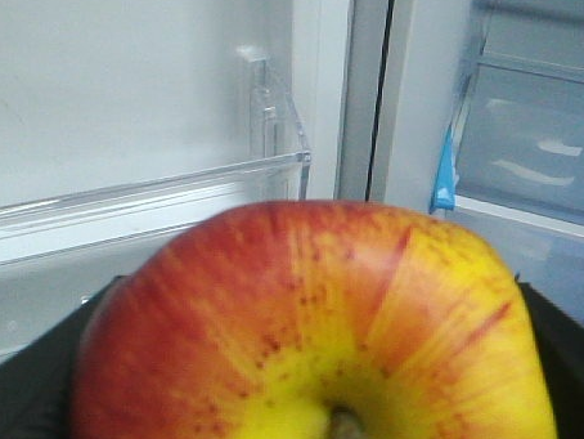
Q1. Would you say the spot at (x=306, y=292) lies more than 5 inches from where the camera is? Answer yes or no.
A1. no

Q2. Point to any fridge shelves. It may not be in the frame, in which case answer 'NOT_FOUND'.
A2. (x=582, y=231)

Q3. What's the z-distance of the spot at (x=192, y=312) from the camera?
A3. 3.3 inches

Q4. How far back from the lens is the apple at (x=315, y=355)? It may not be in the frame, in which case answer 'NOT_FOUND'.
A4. 3.3 inches

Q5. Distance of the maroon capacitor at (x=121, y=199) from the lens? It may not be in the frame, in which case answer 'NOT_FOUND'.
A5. NOT_FOUND

